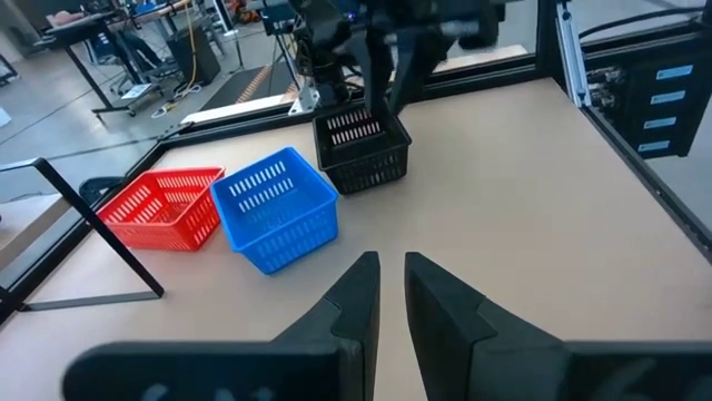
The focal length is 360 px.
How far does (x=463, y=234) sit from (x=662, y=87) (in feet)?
1.570

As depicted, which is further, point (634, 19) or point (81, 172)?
point (81, 172)

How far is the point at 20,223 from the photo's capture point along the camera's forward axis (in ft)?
0.940

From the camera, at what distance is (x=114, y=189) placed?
60.4cm

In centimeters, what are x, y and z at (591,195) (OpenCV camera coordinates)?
(23.5, -0.9, 36.2)

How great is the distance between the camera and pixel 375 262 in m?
0.098

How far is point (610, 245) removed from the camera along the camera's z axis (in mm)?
312

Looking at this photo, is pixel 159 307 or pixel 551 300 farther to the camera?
pixel 159 307

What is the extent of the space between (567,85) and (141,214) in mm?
639

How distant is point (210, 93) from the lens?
3.498 metres

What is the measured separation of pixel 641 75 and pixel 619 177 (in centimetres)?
30.9

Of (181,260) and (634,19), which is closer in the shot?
(181,260)

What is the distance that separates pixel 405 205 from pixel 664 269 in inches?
9.34

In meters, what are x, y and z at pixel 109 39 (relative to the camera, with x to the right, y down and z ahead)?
(-2.349, -1.548, 3.352)

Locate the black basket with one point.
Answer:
(358, 150)

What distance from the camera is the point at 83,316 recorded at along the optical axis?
0.398m

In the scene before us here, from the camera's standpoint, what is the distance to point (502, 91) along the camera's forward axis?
578 mm

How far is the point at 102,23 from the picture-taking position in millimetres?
3286
